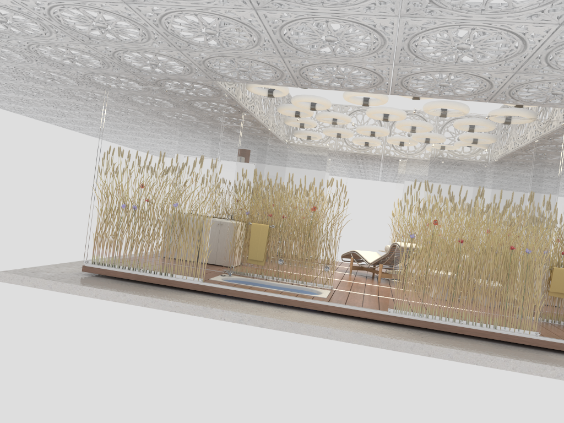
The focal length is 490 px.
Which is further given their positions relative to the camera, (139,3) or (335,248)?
(335,248)

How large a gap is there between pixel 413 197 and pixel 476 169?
83cm

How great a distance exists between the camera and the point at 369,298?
23.5 feet

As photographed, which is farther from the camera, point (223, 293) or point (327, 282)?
point (327, 282)

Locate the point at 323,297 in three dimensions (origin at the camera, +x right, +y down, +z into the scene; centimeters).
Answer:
(57, 117, 670)

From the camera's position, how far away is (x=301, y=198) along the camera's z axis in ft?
25.3

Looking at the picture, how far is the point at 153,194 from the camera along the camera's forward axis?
6824 mm

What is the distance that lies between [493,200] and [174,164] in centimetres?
419

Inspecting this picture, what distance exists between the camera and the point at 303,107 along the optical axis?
879 cm

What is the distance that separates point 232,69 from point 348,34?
2046 millimetres

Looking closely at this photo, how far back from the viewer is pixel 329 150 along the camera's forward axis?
763cm

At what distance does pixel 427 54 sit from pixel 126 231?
4.56 meters

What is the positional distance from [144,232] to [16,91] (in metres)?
5.10

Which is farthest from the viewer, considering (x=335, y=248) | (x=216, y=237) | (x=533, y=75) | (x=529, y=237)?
(x=216, y=237)

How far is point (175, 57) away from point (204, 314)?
3.14 metres

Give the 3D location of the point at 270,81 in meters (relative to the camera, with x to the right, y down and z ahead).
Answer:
(-0.16, -1.72, 6.49)

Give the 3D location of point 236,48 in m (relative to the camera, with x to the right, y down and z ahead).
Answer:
(-0.49, -1.76, 5.28)

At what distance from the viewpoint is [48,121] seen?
13.9m

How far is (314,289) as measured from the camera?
24.1 feet

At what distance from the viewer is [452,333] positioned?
623 centimetres

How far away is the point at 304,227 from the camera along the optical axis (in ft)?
25.2

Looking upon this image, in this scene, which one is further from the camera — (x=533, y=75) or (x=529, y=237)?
(x=529, y=237)

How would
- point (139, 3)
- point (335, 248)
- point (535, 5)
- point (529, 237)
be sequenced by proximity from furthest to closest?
point (335, 248) > point (529, 237) > point (139, 3) > point (535, 5)
